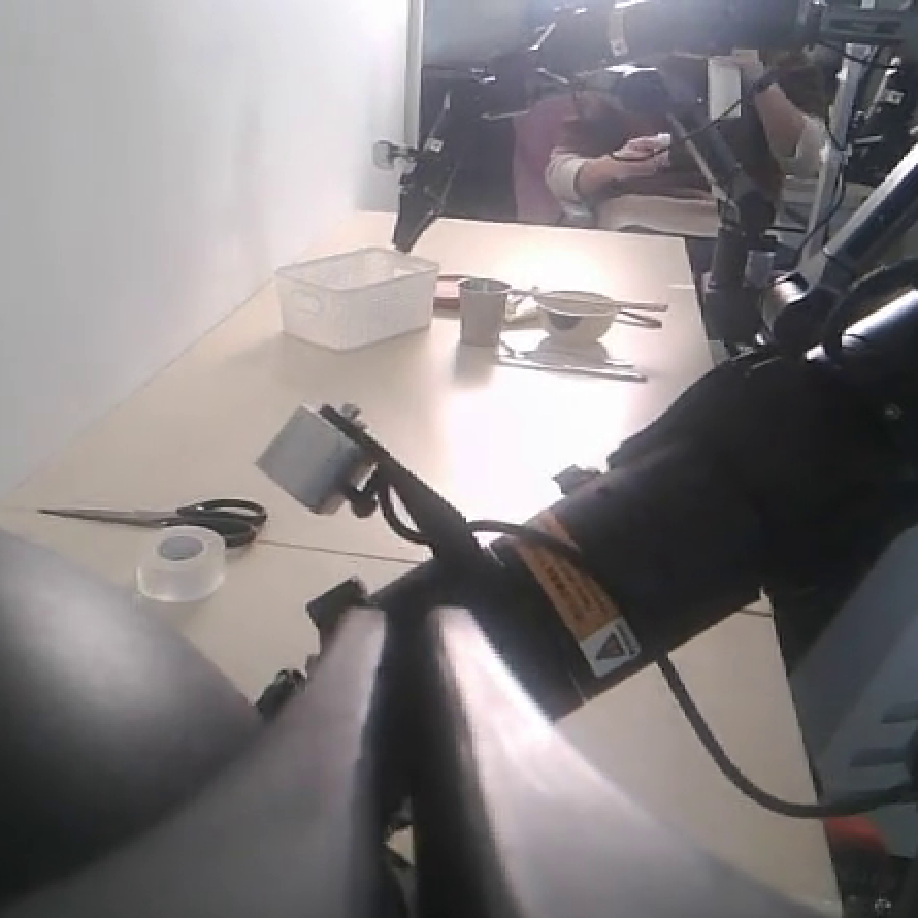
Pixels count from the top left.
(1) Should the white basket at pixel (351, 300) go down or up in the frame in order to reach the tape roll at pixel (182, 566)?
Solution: Down
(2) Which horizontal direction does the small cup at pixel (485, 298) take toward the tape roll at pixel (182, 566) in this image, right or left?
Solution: Left
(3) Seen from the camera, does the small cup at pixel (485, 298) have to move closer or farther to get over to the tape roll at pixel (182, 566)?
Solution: Closer
